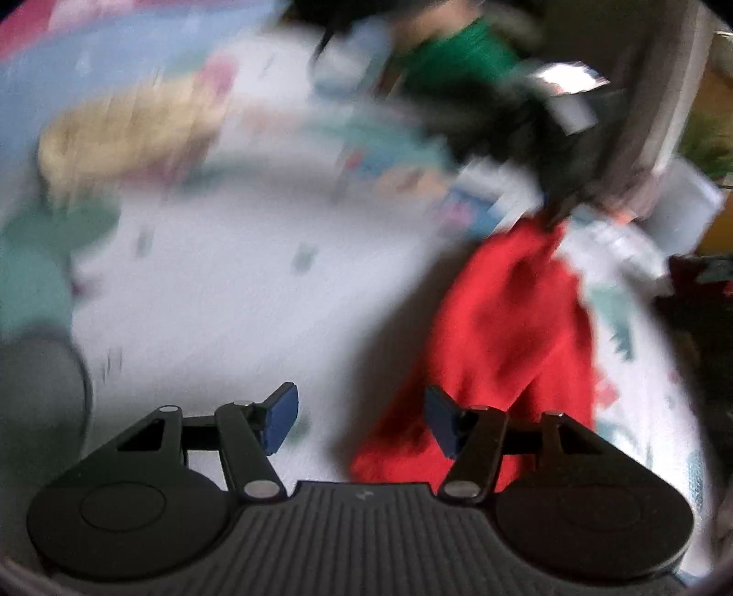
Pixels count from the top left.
Say the depth of the surface at (x=362, y=150). (Unit: cm) Just the number.
55.4
In terms of distance from the camera, does the surface at (x=319, y=114) exceed the surface at (x=218, y=341)?
Yes
Tell me the depth offset from the surface at (x=170, y=435) to the surface at (x=102, y=338). (Unit: cm) Just the number.
11.7
